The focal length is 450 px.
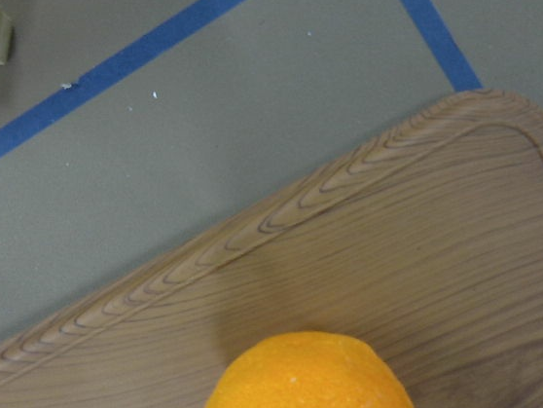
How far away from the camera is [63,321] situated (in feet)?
0.583

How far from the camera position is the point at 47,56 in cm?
18.5

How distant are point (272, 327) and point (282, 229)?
0.038 m

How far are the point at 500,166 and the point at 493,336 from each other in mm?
64

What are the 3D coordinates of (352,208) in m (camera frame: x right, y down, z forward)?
(0.030, 0.002, 0.169)

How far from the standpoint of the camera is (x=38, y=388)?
0.177 m

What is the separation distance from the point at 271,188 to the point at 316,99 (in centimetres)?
4.0

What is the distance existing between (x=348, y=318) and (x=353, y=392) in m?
0.048

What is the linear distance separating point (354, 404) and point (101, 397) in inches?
4.19

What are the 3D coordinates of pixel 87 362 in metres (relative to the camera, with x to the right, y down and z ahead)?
(-0.072, 0.062, 0.175)

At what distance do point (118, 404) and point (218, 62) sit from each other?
141 mm

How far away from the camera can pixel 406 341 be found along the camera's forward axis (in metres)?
0.170

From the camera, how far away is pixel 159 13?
183mm

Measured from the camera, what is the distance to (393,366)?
171 mm

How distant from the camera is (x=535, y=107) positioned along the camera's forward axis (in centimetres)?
17.0

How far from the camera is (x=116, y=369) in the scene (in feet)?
0.574

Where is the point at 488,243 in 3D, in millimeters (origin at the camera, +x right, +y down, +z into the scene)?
(81, 15, 168)

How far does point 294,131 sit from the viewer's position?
183mm
